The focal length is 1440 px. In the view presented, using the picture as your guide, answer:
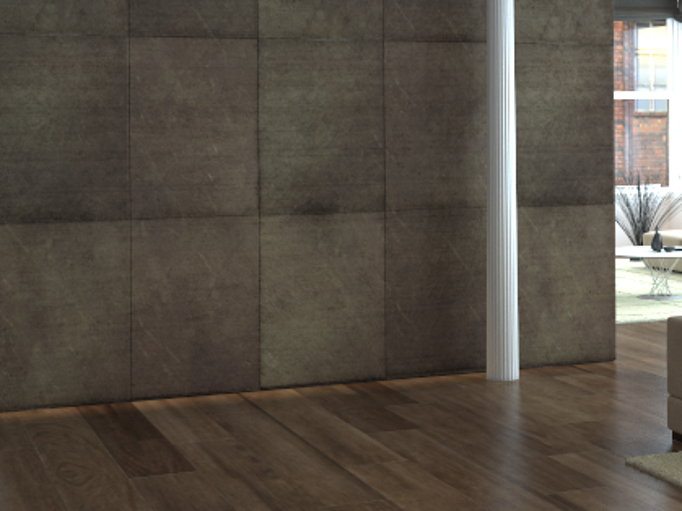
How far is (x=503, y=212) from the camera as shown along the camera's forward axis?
332 inches

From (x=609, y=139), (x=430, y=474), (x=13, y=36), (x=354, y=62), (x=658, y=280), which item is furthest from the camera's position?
(x=658, y=280)

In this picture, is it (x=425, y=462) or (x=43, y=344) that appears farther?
(x=43, y=344)

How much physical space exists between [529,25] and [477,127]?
0.72m

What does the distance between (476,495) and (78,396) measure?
9.54ft

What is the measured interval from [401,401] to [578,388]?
3.43 feet

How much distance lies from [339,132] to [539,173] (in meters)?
1.31

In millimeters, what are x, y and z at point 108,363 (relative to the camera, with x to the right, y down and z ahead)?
(-1252, 578, 8142)

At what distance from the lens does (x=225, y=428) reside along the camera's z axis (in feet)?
24.3

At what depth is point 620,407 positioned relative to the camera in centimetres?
765

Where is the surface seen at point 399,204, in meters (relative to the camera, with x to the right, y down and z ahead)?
(0.35, -0.30, 8.57)

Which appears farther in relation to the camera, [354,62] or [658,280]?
[658,280]

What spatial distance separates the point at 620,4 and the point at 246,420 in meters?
10.5

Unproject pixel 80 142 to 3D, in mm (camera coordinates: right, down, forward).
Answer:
(-1397, -619, 7988)

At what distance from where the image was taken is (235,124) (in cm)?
823

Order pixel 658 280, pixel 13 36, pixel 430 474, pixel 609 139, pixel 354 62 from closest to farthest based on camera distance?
pixel 430 474 → pixel 13 36 → pixel 354 62 → pixel 609 139 → pixel 658 280

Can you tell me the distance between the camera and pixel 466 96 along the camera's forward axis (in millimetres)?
8634

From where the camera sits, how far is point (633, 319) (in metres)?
10.8

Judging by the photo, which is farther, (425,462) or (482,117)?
(482,117)

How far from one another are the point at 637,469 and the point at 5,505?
2631 millimetres

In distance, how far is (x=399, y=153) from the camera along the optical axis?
28.0ft

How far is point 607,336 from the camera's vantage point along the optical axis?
357 inches

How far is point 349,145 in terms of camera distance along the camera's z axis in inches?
332
